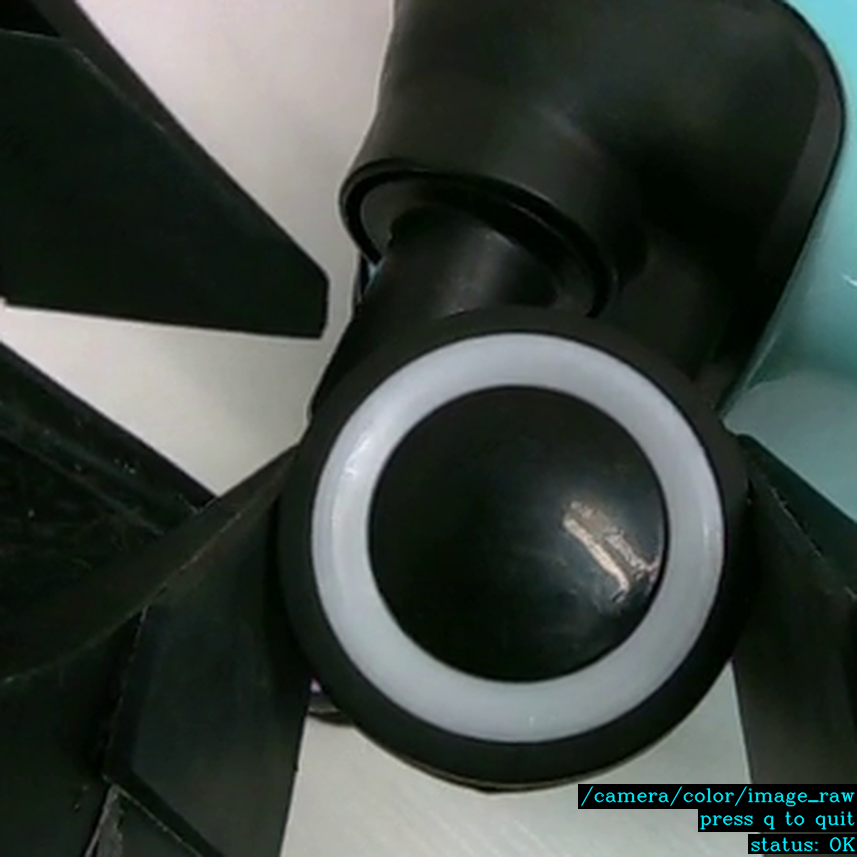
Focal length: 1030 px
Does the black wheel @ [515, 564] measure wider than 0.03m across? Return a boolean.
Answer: True
